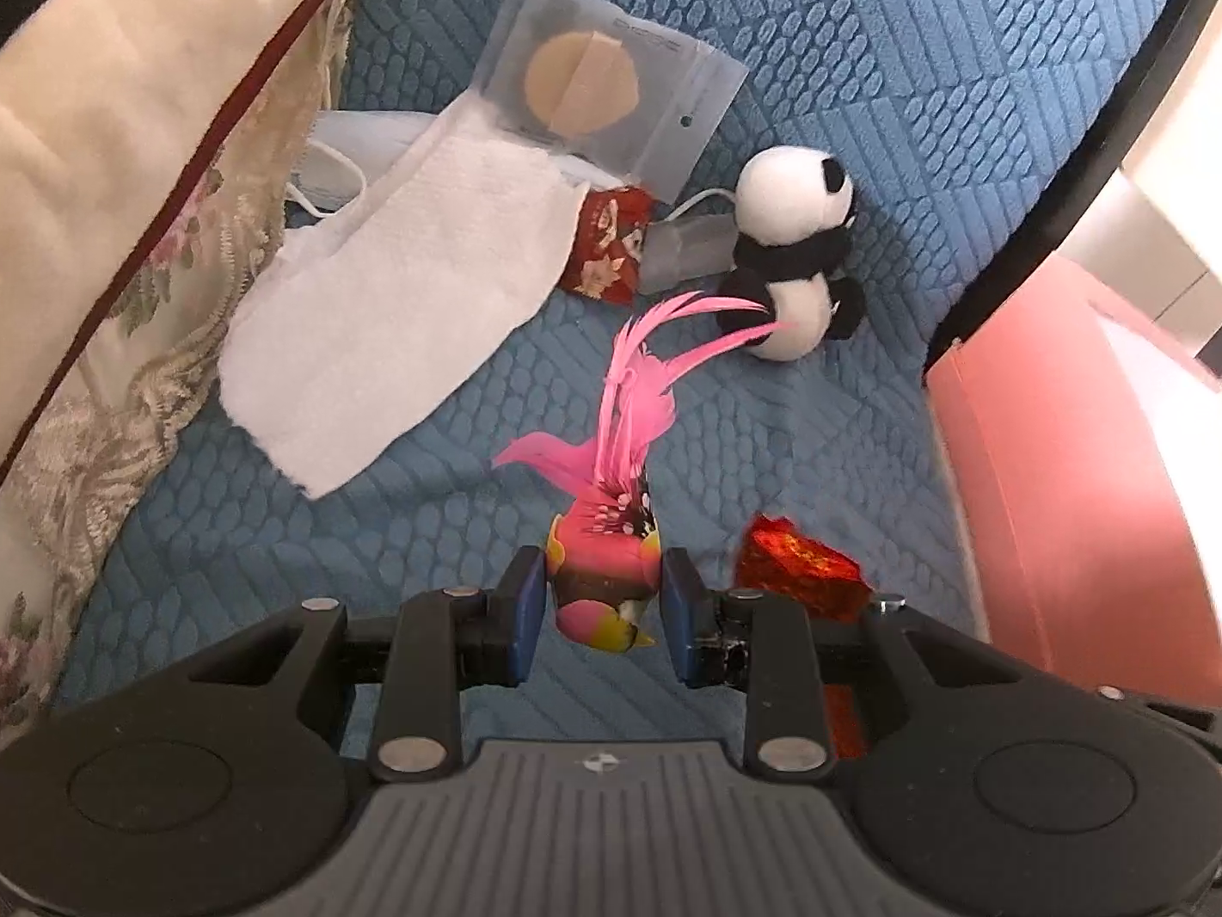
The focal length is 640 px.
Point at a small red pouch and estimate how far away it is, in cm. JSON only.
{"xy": [602, 270], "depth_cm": 28.1}
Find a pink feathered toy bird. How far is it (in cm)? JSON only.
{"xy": [602, 546], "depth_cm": 14.2}
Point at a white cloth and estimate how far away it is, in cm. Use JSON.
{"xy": [382, 305], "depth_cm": 24.5}
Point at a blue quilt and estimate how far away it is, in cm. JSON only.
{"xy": [941, 29], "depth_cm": 22.7}
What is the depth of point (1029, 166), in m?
0.260
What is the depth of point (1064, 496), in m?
0.249
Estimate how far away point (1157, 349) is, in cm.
32.8
